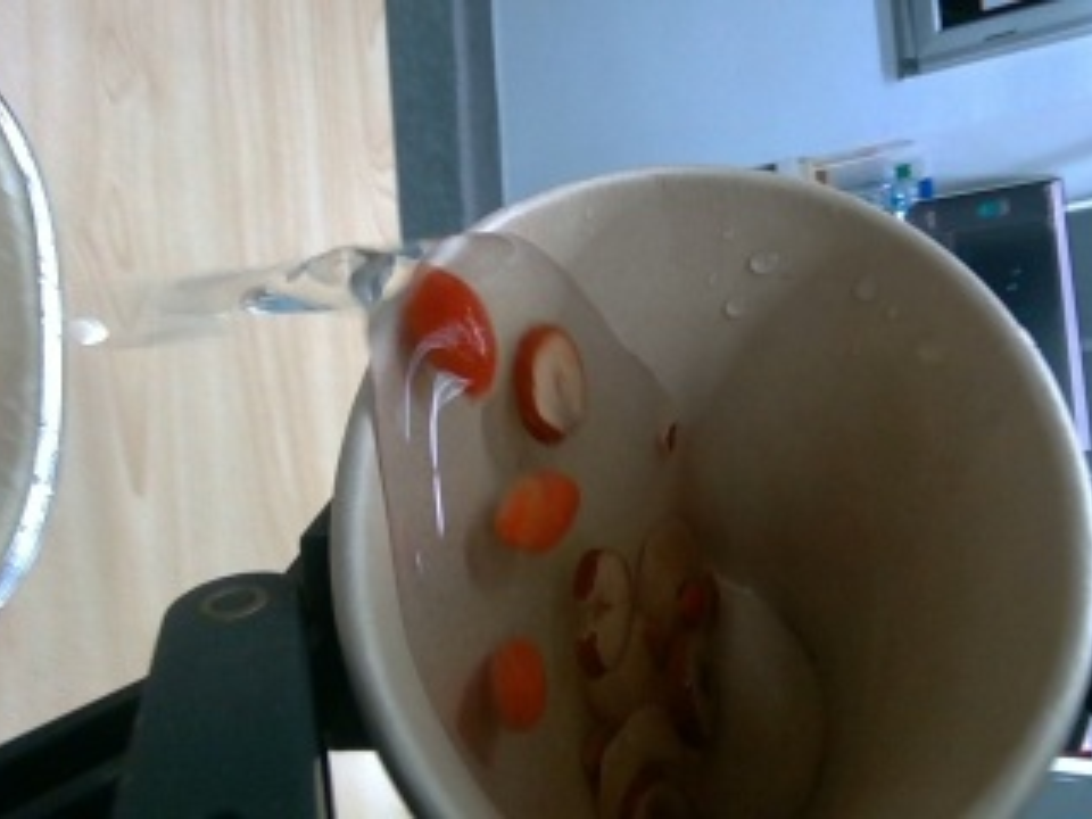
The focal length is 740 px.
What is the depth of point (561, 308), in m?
0.104
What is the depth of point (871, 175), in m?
1.442
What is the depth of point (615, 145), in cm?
153.3
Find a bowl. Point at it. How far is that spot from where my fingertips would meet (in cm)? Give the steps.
Where the fingertips would meet: at (674, 452), depth ≈ 11.2 cm
Bowl: at (817, 366), depth ≈ 11.5 cm
Forward = object depth - fingertip depth = 11.5 - 11.2 = 0.3 cm
Right of the fingertips ≈ 2.2 cm
Down from the fingertips ≈ -1.3 cm
Straight-line distance = √(forward² + right² + down²) = √(0.3² + 2.2² + (-1.3)²) = 2.6 cm
